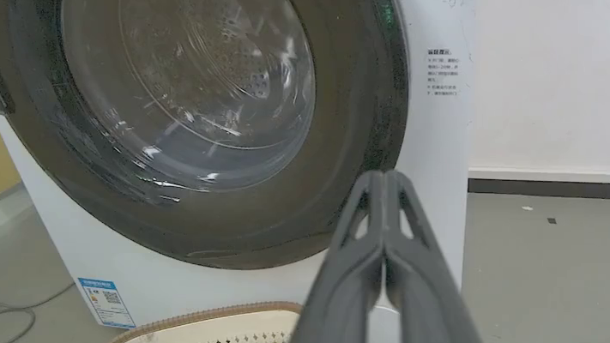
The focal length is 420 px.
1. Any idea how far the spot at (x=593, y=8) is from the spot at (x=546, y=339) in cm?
Approximately 63 centimeters.
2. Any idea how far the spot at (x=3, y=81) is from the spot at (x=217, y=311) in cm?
Approximately 38 centimeters.
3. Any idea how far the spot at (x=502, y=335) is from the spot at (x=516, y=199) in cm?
Approximately 42 centimeters.
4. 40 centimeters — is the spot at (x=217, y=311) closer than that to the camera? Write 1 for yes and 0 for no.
0
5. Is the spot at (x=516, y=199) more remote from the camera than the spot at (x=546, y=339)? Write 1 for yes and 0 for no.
1
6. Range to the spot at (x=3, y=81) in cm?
53 centimeters from the camera.
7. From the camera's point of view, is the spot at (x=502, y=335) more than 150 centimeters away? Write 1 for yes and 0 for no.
0
